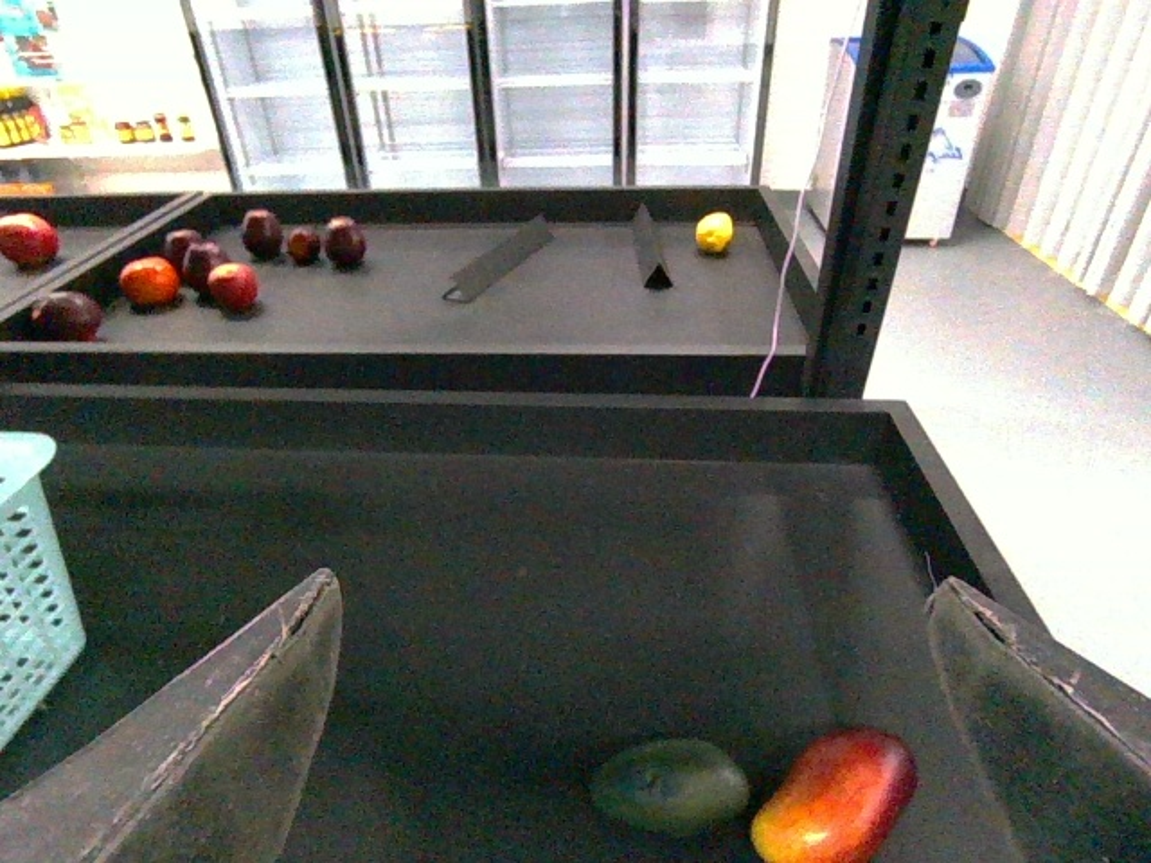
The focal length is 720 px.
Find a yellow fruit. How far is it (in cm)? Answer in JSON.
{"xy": [716, 229], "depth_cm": 134.7}
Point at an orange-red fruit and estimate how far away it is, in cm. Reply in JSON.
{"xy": [846, 791], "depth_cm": 44.8}
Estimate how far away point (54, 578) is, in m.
0.55
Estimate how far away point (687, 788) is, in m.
0.46
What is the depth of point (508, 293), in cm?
123.6
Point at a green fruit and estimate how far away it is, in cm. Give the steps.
Location: (666, 786)
Edge pixels: (590, 787), (749, 787)
Span in pixels = 749 - 590 = 159 px
True span ~ 10.4 cm
Distance = focal length * true span / span in pixels = 720 * 10.4 / 159 = 47.1 cm
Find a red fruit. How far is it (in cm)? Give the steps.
Location: (29, 241)
Edge pixels: (29, 214), (29, 266)
Span in pixels = 266 - 214 = 52 px
True span ~ 10.3 cm
Distance = focal length * true span / span in pixels = 720 * 10.3 / 52 = 142.6 cm
